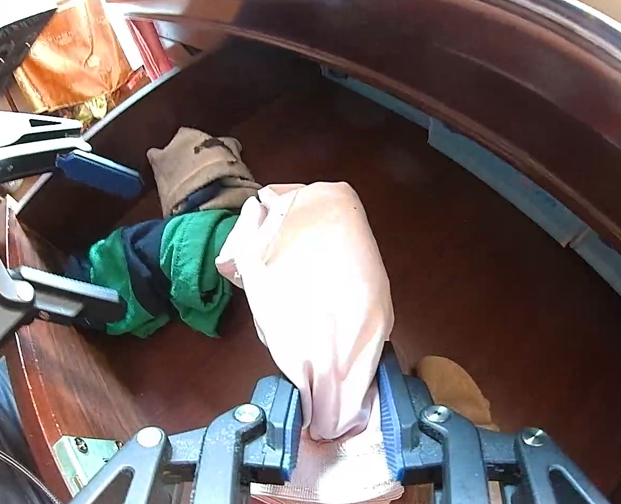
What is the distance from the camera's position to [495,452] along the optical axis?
0.185 feet

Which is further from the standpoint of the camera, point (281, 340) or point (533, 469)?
point (281, 340)

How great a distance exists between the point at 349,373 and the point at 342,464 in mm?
31

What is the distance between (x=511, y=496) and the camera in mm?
49

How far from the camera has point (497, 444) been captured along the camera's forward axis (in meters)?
0.059

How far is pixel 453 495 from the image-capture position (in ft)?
0.144

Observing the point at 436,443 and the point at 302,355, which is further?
the point at 302,355

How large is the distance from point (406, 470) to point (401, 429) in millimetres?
11

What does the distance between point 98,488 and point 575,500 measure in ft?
0.329

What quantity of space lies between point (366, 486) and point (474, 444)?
4.3 centimetres

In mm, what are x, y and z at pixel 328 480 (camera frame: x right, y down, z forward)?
(4, 73, 86)

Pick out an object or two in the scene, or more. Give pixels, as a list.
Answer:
- dark wood drawer (494, 273)

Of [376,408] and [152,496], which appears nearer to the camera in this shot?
[152,496]

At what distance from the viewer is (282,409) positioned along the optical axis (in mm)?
77

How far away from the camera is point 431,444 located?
0.065 meters

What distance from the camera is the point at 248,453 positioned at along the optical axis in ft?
0.216

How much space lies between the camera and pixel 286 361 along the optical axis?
9.0 centimetres

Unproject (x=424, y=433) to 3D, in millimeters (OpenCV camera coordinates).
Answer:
(28, 45, 69)
